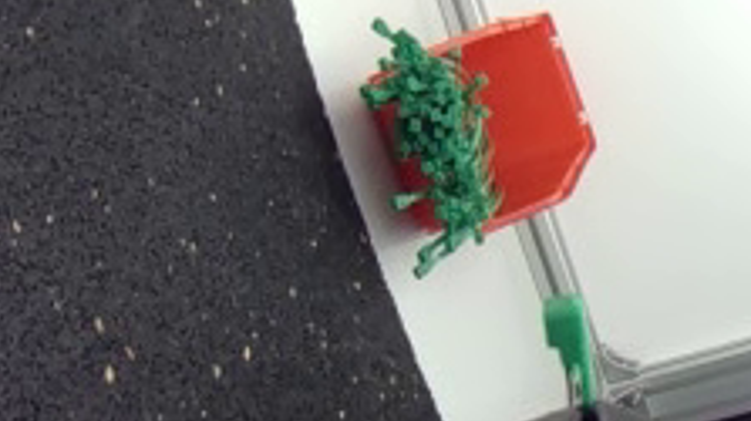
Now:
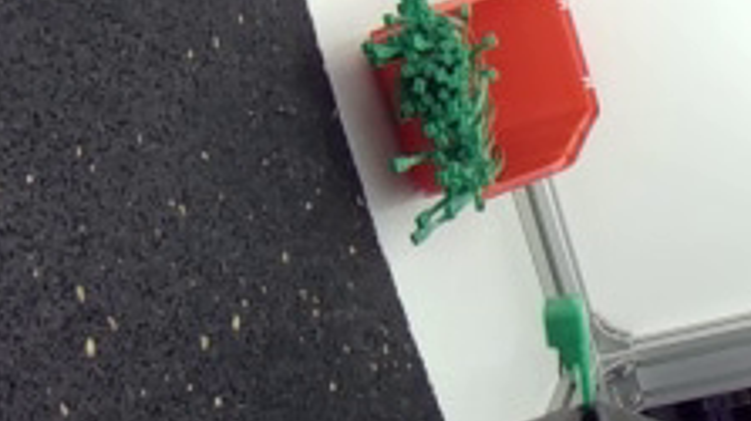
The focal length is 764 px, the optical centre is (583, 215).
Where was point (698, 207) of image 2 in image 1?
[699, 234]
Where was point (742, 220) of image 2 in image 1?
[742, 245]
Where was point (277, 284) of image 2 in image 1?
[286, 318]
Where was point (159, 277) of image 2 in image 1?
[173, 311]
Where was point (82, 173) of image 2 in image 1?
[98, 213]
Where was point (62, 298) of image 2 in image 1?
[82, 328]
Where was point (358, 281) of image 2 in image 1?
[364, 314]
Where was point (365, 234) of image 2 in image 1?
[369, 269]
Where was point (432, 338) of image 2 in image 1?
[440, 370]
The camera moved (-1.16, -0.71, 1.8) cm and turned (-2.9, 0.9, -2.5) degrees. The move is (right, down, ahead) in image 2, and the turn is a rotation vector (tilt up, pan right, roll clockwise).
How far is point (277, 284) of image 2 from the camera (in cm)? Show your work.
In image 1: (286, 318)
Lens distortion: too large to triangulate
Depth by eye ≈ 36.2 cm
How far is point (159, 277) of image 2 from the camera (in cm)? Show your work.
In image 1: (173, 311)
Lens distortion: too large to triangulate
Depth by eye ≈ 27.9 cm
